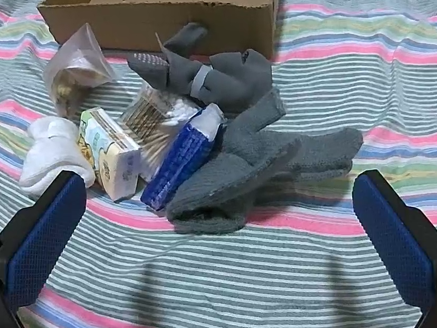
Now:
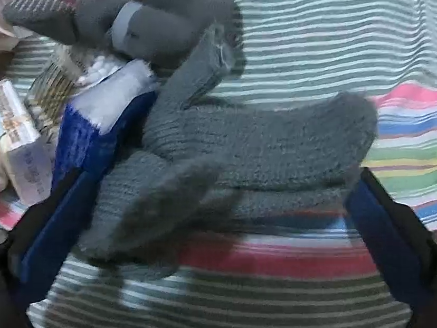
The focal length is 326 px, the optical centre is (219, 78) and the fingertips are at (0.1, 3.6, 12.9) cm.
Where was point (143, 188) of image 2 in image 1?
[233, 170]
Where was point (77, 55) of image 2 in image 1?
[163, 97]
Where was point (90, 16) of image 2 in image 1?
[180, 72]
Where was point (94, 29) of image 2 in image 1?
[181, 81]
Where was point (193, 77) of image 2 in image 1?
[263, 115]
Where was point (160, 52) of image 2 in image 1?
[223, 101]
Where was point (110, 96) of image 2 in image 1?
[208, 122]
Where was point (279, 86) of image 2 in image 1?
[296, 128]
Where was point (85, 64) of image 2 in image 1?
[170, 103]
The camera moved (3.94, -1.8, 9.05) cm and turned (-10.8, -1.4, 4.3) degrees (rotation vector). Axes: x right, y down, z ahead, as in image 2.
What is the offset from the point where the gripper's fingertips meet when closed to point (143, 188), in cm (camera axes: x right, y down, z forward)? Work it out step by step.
In image 1: (233, 170)
Lens distortion: small
With the camera's turn undone = (233, 170) rotated by (10.8, 1.4, -4.3) degrees = (245, 105)
Shift in x = 245 - 143 = 102 px
Pixels from centre = 245 - 219 = 26 px
Depth = (focal length * move right - pixels from centre * move ahead) / shift = (326 * 3.94 - 26 * 9.05) / 102 = (1284.44 - 235.3) / 102 = 1049.14 / 102 = 10.3 cm
Right of the camera ~ -2.5 cm
Down from the camera ~ 3.7 cm
From the fingertips = (right, down, depth) - fingertips = (-2.5, 3.7, 10.3) - (0.1, 3.6, 12.9) = (-2.6, 0.1, -2.6) cm
Between the fingers? maybe
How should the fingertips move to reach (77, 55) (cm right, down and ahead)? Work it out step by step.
In image 1: (163, 97)
Lens distortion: too large to triangulate
Estimated depth ~ 16.5 cm
Right of the camera ~ -7.7 cm
Down from the camera ~ -1.2 cm
From the fingertips = (right, down, depth) - fingertips = (-7.7, -1.2, 16.5) - (0.1, 3.6, 12.9) = (-7.8, -4.8, 3.6) cm
Between the fingers? no
